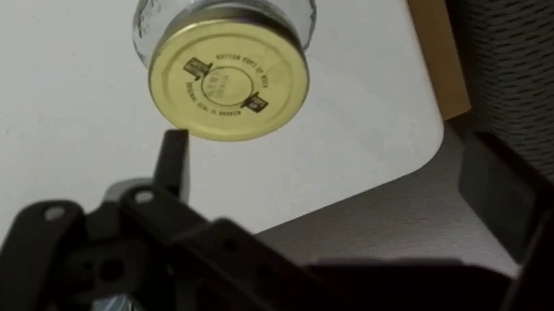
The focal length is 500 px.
**Question:** For the lid at (227,66), is its width over 1.4 inches? Answer in JSON.
**Answer:** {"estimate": true}

**Question:** Can you tell how far the jar at (227,11) is from the camera (inches)? Answer in JSON.
**Answer:** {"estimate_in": 7.6}

**Question:** need distance the lid at (227,66) to the jar at (227,11)
In inches, please. Answer in JSON.
**Answer:** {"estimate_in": 0.9}

**Question:** Depth of the lid at (227,66) from the viewer (inches)? Answer in JSON.
**Answer:** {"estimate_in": 7.9}

